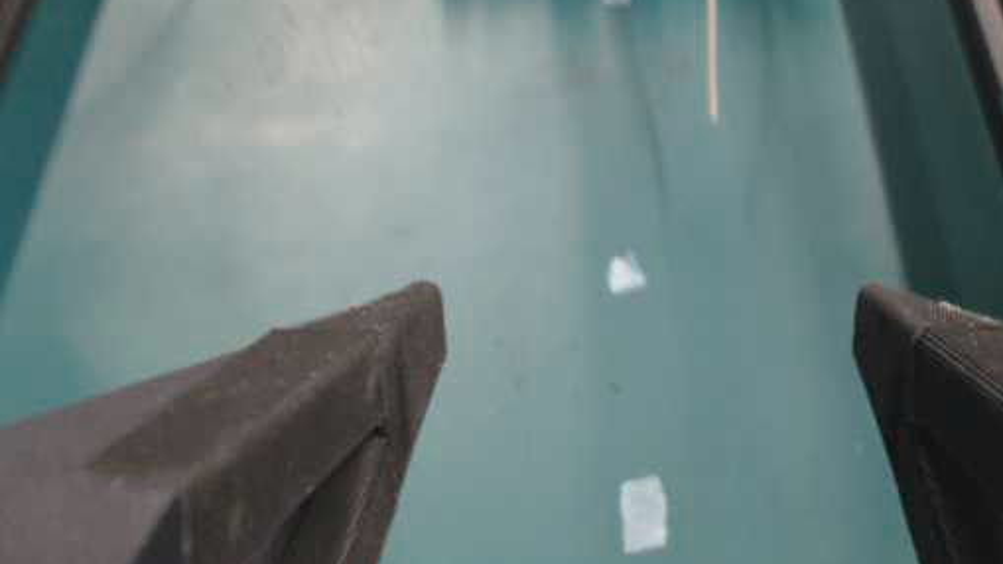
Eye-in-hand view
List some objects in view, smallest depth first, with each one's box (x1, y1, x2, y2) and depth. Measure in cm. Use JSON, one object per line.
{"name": "white tape piece", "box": [621, 475, 668, 554], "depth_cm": 29.3}
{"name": "white tape piece", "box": [607, 252, 648, 296], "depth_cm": 33.6}

